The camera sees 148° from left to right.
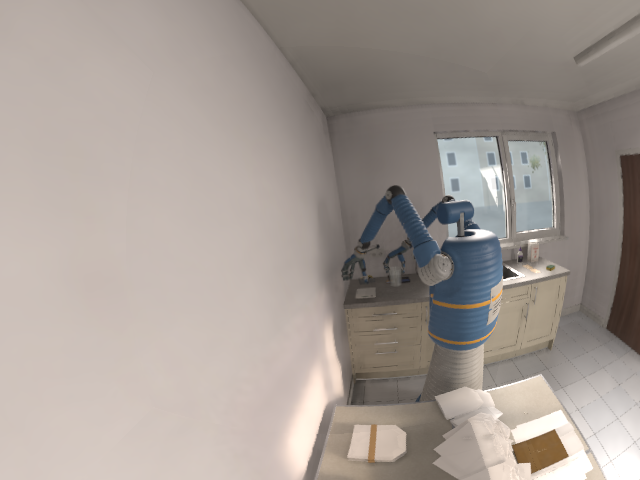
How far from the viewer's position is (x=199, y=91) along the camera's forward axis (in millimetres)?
452

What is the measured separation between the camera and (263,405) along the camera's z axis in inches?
22.60

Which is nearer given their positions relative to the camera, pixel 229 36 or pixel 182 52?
pixel 182 52

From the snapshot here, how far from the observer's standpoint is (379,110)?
2.16 metres

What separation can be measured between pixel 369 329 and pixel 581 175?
3.15 m

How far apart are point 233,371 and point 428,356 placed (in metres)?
2.00

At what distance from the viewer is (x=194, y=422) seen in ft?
1.07

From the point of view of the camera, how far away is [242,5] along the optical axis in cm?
61.8

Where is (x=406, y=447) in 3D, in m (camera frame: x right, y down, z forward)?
(0.372, 0.892, 0.752)

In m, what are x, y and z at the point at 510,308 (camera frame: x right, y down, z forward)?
(1.679, 0.604, 1.667)

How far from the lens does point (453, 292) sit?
1.04 m

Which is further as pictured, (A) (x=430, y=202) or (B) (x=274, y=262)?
(A) (x=430, y=202)

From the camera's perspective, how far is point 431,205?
2227mm

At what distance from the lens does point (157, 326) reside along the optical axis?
316 millimetres

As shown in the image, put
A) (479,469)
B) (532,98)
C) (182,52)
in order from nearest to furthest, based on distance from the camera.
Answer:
(182,52) < (479,469) < (532,98)

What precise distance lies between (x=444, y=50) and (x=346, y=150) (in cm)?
137.4

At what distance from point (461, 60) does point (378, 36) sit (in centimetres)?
67.1

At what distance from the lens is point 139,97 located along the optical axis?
0.29m

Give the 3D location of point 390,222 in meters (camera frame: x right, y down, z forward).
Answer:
(0.689, -0.171, 2.345)

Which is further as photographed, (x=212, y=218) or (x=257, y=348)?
(x=257, y=348)

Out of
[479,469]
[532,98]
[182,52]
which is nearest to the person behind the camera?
[182,52]

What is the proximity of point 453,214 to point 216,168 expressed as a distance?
43.35 inches

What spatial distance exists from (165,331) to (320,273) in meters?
1.07
